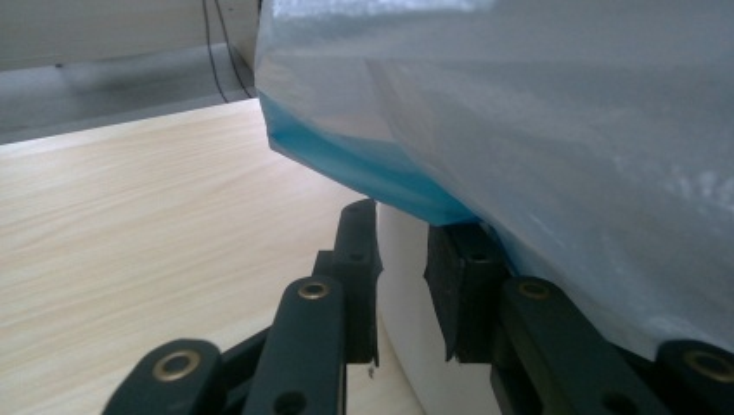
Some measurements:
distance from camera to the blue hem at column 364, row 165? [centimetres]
8.9 cm
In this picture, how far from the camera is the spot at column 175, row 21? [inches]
47.1 in
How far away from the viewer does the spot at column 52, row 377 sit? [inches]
7.1 in
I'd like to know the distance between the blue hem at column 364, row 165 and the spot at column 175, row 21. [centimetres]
139.6 cm
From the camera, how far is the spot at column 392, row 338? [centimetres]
20.1 cm
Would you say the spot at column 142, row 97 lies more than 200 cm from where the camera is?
No
